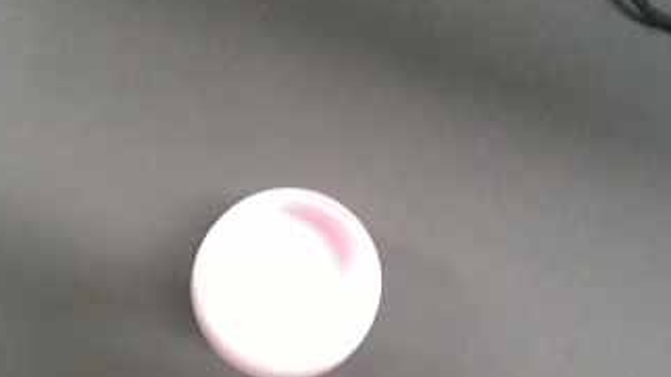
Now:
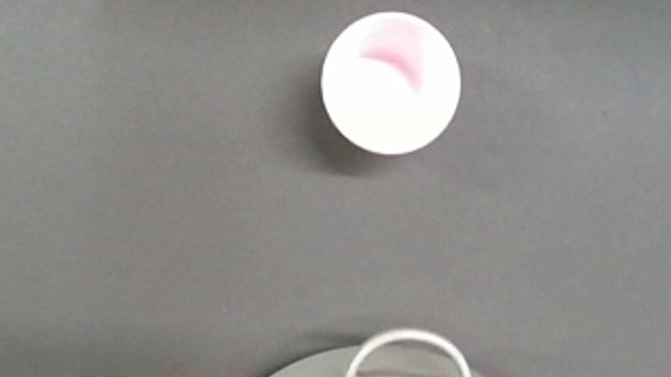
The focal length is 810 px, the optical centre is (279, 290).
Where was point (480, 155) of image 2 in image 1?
[405, 364]
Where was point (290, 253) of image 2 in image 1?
out of view
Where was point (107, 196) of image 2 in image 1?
out of view
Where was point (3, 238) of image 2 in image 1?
out of view
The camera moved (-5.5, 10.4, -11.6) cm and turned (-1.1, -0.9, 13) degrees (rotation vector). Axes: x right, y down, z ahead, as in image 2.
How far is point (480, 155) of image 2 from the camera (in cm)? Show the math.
Match in image 1: (405, 364)
Lens distortion: small
With the camera's turn undone = (405, 364) rotated by (1.1, 0.9, -13) degrees = (429, 317)
Parallax in y = 317 − 155 = 162 px
Pixels from centre = 317 − 290 = 27 px
Depth = (focal length × move down − pixels from centre × move ahead) / parallax = (810 × 10.4 − 27 × (-11.6)) / 162 = (8424 − (-313.2)) / 162 = 8737.2 / 162 = 53.9 cm
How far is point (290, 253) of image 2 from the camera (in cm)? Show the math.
Match in image 1: out of view, so can't triangulate
Estimated depth ≈ 55.0 cm
